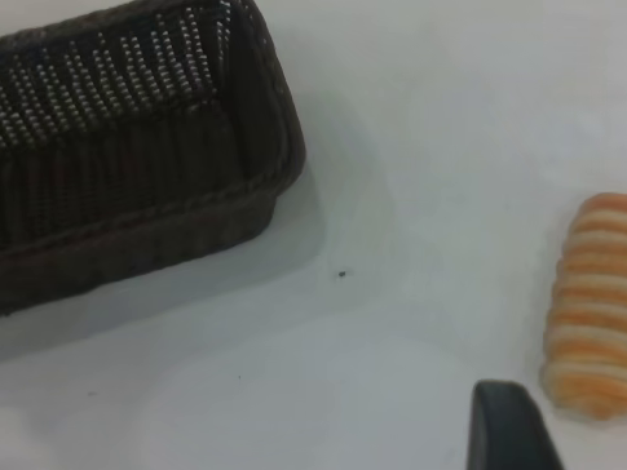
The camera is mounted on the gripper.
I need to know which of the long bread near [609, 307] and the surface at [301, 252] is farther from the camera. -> The surface at [301, 252].
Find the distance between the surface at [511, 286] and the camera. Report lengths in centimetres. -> 50.9 cm.
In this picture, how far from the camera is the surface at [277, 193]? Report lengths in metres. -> 0.469 m.
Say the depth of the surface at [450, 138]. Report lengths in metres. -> 0.580 m.
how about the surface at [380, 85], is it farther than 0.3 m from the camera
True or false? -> True.
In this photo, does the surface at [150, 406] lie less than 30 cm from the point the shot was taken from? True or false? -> False.
